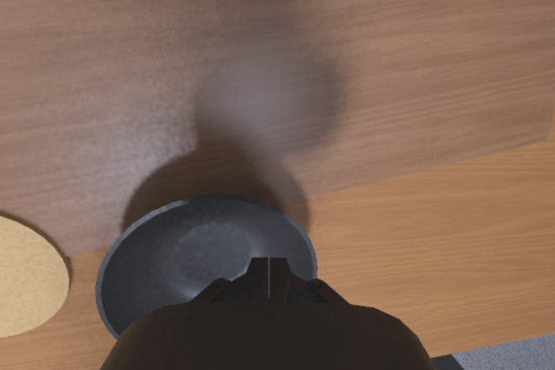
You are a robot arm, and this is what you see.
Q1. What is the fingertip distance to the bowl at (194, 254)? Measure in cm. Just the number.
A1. 8.8

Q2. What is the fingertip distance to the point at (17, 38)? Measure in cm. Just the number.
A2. 17.4

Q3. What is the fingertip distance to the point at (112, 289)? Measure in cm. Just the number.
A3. 10.4

